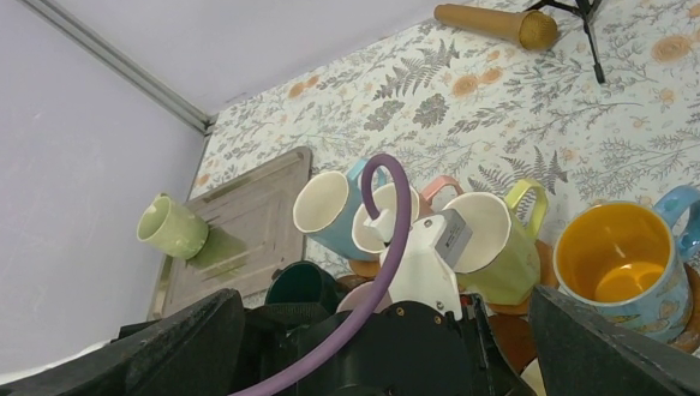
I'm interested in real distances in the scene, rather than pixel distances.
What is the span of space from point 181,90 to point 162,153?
14.1 centimetres

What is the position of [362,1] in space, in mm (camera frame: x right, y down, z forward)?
(22, -328, 894)

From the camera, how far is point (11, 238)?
0.87 meters

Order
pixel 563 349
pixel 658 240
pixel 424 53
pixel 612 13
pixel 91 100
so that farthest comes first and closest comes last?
1. pixel 91 100
2. pixel 424 53
3. pixel 612 13
4. pixel 658 240
5. pixel 563 349

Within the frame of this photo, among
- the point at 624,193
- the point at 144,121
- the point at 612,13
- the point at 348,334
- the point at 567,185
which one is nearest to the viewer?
the point at 348,334

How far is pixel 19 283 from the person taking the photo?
34.12 inches

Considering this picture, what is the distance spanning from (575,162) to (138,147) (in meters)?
0.86

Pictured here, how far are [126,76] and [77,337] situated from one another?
52.3 cm

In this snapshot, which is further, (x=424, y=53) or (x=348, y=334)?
(x=424, y=53)

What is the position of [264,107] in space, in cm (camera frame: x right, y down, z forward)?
(-16.7, -17.8, 106.2)

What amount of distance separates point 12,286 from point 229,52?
55.6cm

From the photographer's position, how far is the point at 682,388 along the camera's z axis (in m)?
0.07

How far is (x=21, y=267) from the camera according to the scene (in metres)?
0.87

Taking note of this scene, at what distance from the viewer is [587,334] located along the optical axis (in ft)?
0.33

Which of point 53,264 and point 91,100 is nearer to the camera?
point 53,264

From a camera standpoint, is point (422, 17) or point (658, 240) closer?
point (658, 240)

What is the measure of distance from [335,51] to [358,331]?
33.02 inches

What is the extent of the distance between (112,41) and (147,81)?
0.10 meters

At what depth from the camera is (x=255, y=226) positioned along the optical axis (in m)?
0.88

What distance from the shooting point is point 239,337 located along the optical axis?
0.15 metres

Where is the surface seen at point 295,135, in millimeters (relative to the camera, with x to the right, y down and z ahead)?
(-94, -110, 941)

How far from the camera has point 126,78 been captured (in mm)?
1108

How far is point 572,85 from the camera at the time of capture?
2.052 feet
